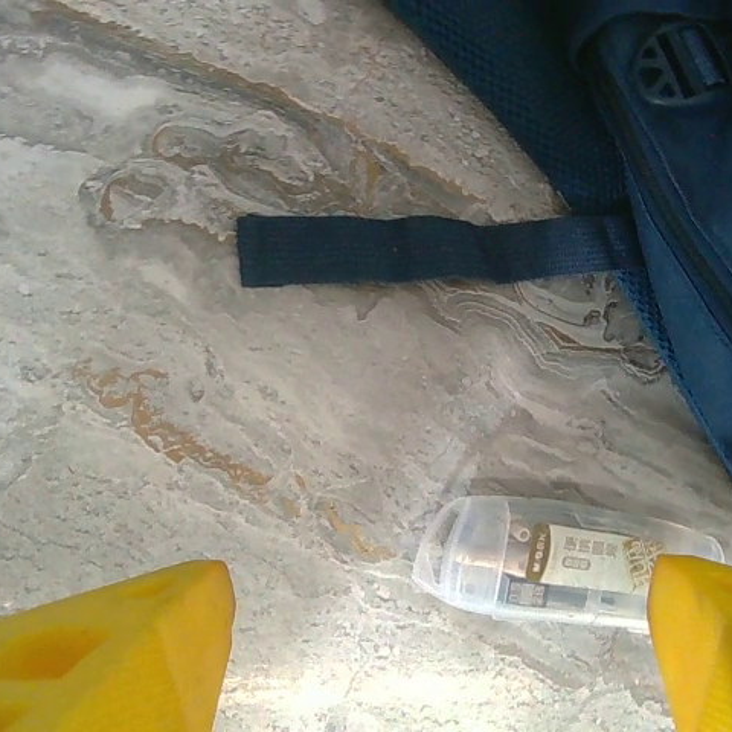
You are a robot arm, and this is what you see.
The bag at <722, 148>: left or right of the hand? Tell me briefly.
Aligning the TCP with the bag at <722, 148> requires a shift to the right.

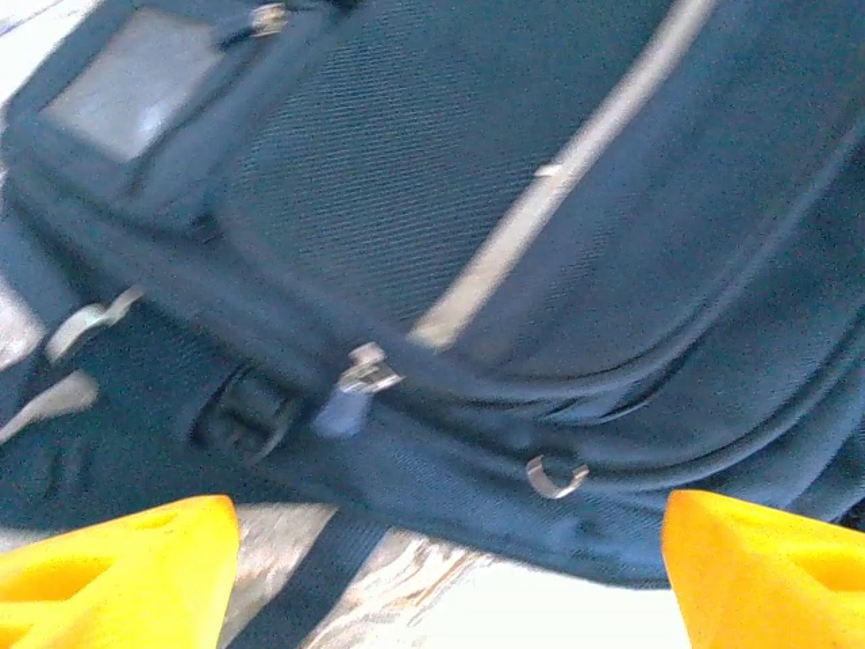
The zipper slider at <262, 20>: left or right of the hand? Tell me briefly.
Aligning the TCP with the zipper slider at <262, 20> requires a shift to the left.

